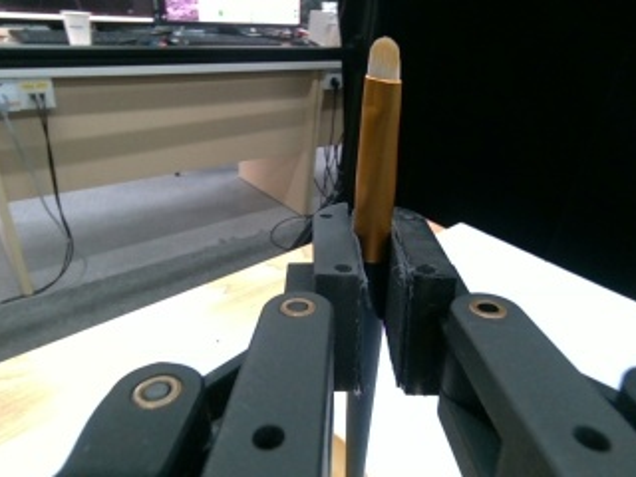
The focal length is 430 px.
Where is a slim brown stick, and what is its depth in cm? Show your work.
Location: (376, 150)
Edges: (370, 263), (386, 38)
Size in pixels = sqrt((386 - 370)^2 + (263 - 38)^2) = 226 px
Actual size: about 4.8 cm
Distance = focal length * actual size / size in pixels = 430 * 4.8 / 226 = 9.1 cm
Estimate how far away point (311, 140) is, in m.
1.859
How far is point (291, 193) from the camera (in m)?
2.061
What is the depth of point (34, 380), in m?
0.340
